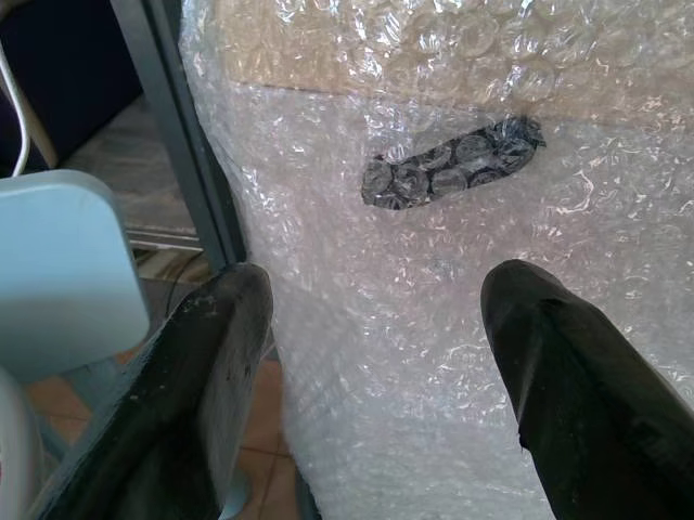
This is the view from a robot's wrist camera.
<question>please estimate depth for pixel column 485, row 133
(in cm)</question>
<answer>11.9</answer>
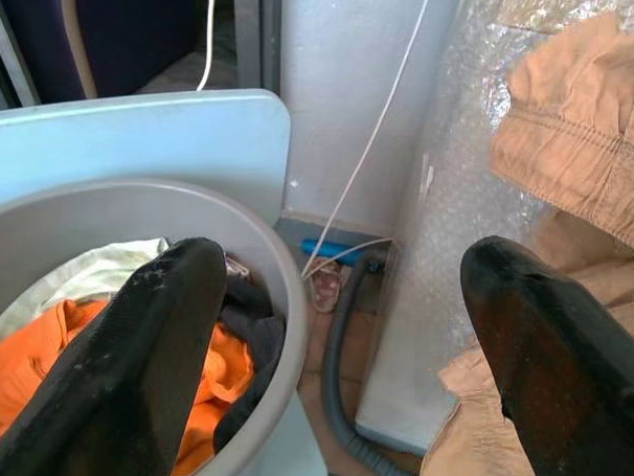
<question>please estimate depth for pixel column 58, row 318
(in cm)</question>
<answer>36.7</answer>
